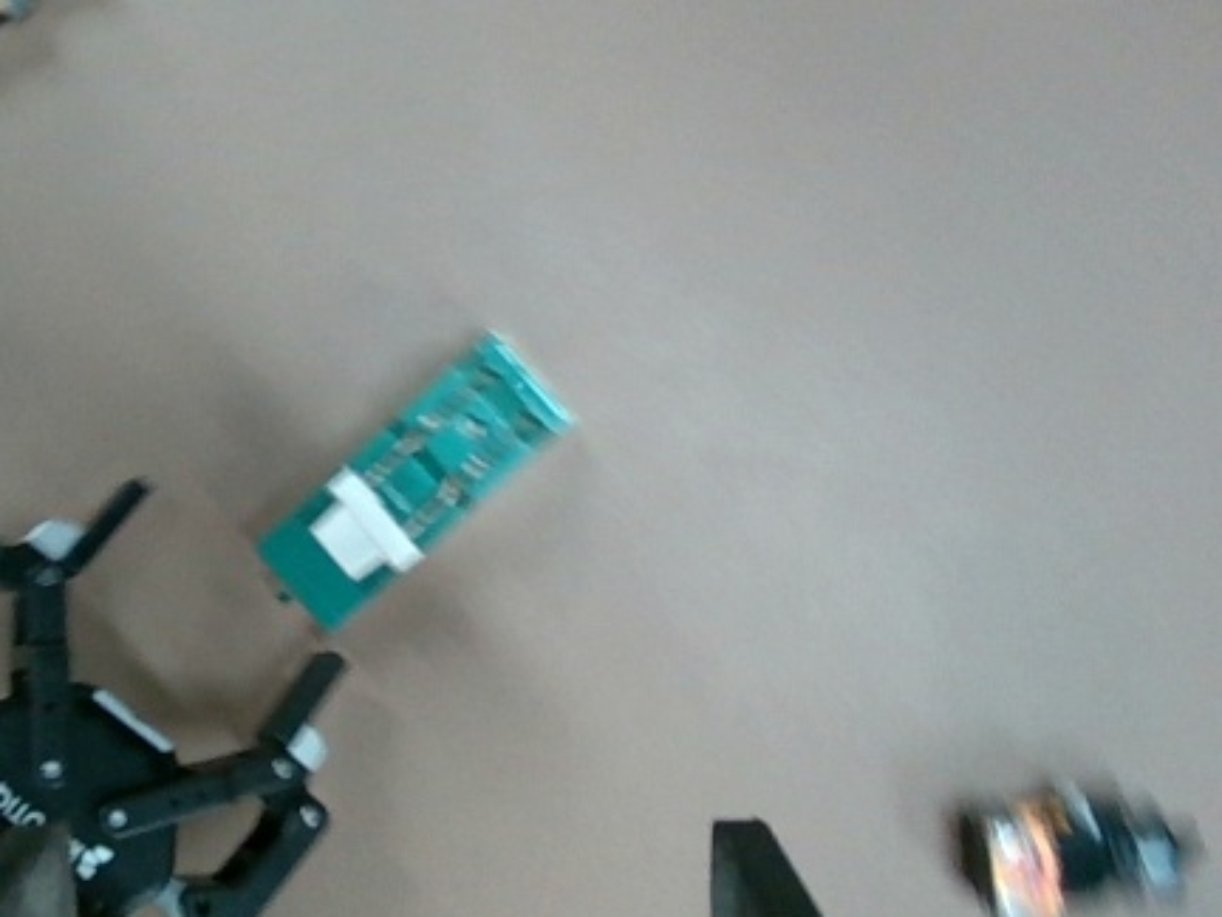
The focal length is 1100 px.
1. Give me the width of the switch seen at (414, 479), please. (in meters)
About 0.044m.
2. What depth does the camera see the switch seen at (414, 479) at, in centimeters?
About 39.6cm.
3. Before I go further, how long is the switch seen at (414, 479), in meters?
About 0.126m.
